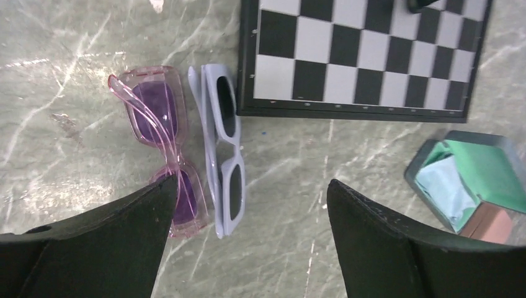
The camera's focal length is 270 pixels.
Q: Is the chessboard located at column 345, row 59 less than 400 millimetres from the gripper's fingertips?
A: yep
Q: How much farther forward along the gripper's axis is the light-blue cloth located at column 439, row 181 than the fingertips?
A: Projected onto the approach axis, the distance from the fingertips to the light-blue cloth comes to 123 millimetres.
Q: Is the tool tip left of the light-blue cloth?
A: yep
